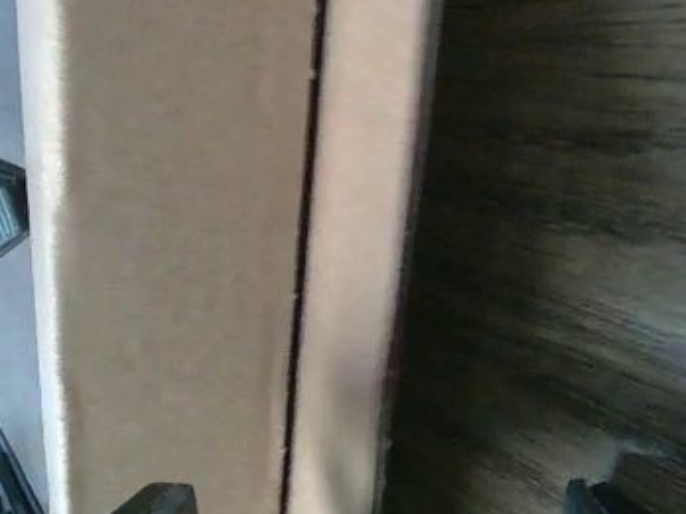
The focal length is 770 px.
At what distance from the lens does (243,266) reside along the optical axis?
0.103 metres

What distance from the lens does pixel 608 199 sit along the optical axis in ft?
0.291

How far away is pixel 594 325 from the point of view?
0.305 ft

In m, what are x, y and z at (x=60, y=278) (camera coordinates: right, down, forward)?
(-0.035, 0.003, 0.096)

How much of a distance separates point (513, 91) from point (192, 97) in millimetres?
41

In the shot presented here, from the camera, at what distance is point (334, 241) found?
10.1 centimetres

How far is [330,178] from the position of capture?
9.9 cm

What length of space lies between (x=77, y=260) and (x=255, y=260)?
0.87 inches

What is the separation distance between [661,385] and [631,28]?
0.131 feet

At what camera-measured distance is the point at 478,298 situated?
0.110m

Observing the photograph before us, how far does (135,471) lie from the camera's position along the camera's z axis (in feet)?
0.356

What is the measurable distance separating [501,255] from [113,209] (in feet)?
0.168

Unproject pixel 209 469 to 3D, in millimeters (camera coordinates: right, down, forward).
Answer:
(-19, 31, 112)

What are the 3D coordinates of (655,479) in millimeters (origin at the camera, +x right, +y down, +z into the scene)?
(36, 26, 88)

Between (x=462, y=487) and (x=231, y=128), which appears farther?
(x=462, y=487)

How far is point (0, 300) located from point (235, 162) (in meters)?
0.428

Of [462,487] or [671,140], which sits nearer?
[671,140]

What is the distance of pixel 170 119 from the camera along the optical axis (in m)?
0.093

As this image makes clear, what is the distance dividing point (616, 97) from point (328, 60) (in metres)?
0.035

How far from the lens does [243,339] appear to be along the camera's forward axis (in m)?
0.106
